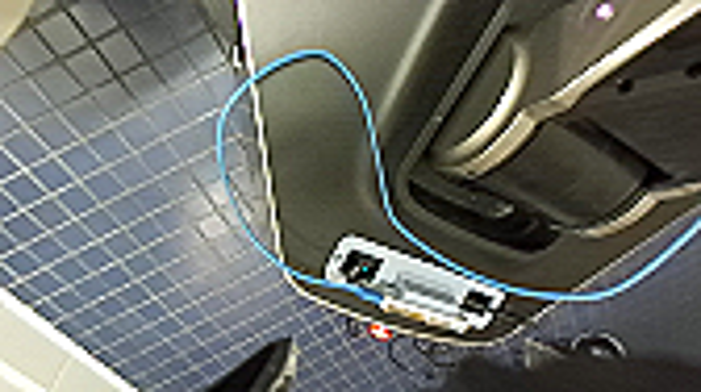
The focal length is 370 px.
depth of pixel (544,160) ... 11 inches
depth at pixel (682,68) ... 7 inches
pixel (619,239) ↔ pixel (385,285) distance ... 12 inches
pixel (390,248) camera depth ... 15 inches
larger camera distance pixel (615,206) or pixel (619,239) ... pixel (619,239)
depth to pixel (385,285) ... 15 inches
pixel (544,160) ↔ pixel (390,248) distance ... 6 inches
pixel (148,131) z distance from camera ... 23 inches
